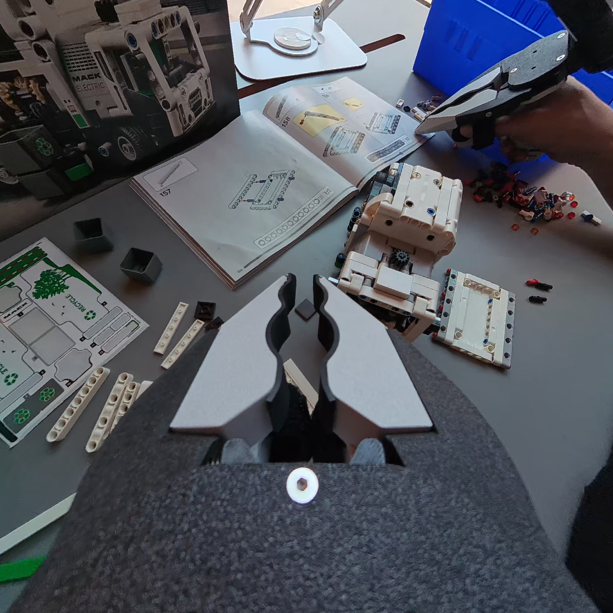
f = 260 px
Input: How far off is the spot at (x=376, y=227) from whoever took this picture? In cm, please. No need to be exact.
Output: 20 cm
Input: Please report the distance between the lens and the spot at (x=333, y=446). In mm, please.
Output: 196 mm
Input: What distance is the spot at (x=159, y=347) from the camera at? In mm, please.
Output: 218 mm
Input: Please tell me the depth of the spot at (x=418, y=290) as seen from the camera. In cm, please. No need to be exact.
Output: 18 cm
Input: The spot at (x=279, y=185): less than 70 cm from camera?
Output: Yes
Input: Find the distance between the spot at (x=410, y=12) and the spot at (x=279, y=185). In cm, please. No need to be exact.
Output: 59 cm
